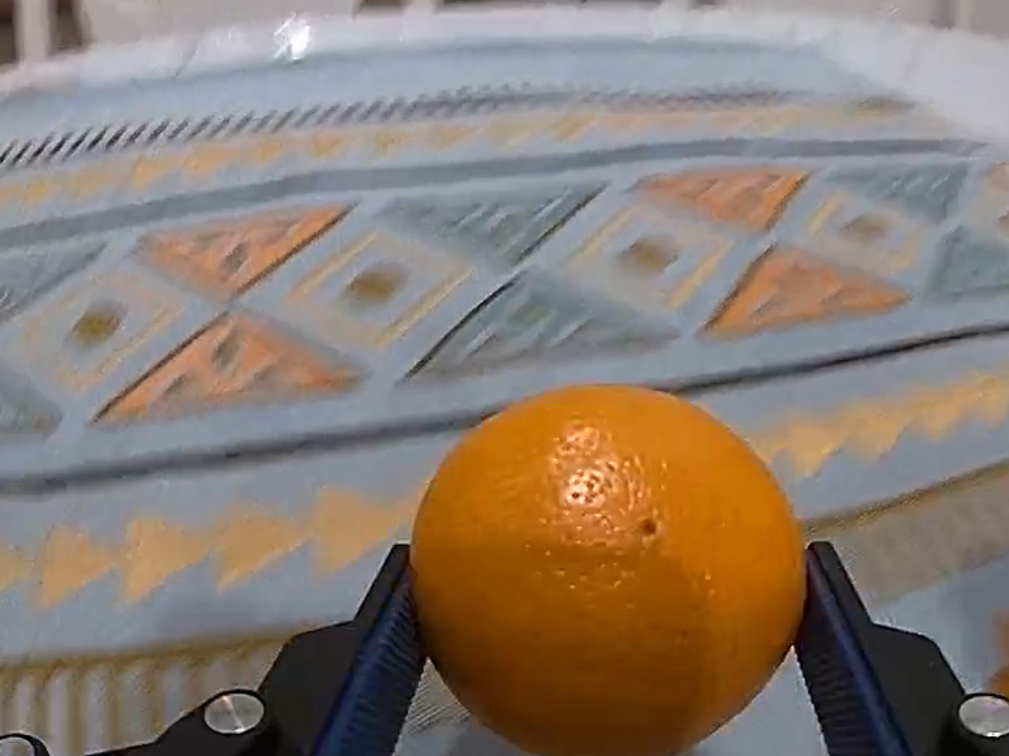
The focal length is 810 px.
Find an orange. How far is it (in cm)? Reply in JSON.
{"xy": [608, 574], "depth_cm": 9.7}
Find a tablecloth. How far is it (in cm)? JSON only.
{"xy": [215, 308], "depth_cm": 24.9}
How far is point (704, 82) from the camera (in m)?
0.443
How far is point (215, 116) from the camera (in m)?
0.346
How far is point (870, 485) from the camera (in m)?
0.231
